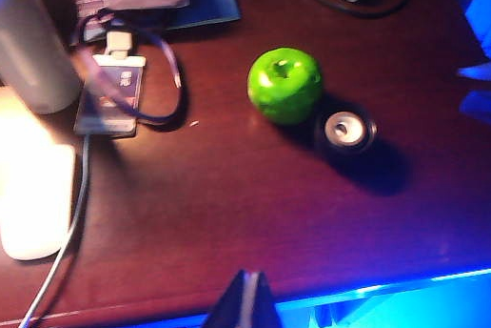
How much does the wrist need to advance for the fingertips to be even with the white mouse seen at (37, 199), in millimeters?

Around 247 mm

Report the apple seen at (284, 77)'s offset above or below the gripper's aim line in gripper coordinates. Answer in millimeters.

Down: 110 mm

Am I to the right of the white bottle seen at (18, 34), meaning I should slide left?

Yes

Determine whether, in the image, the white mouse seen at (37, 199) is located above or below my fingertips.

Above

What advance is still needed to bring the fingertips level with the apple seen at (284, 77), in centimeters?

Around 33.6 cm

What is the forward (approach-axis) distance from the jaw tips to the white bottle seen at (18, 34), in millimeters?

Around 293 mm

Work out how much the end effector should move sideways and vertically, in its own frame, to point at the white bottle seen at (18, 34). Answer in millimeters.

Left: 231 mm and down: 50 mm

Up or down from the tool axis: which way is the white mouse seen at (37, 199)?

Down

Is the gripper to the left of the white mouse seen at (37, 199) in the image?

No

